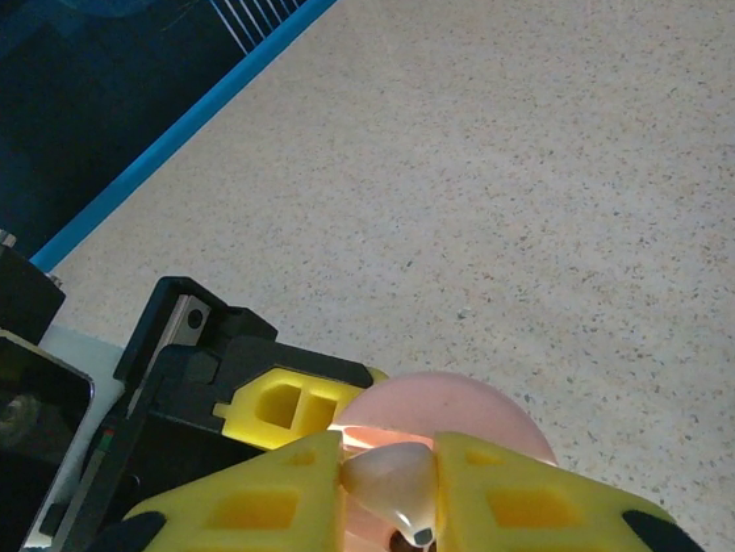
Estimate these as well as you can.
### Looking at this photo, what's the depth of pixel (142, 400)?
134 mm.

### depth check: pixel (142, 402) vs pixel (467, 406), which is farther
Pixel (142, 402) sits farther back.

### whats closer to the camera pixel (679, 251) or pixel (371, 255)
That's pixel (679, 251).

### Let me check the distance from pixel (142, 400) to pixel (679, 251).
About 310 mm, straight-line.

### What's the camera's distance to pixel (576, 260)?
It's about 335 mm away.

